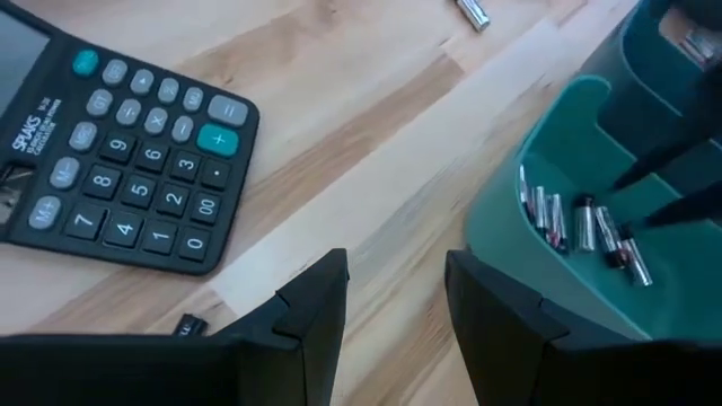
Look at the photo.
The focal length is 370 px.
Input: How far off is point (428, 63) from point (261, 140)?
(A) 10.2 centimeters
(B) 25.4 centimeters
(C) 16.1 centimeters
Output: C
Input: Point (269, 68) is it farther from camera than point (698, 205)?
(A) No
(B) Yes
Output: B
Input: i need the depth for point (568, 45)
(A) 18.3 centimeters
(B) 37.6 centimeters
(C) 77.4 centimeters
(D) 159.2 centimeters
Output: B
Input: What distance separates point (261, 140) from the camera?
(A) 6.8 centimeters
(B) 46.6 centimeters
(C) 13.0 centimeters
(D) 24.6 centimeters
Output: D
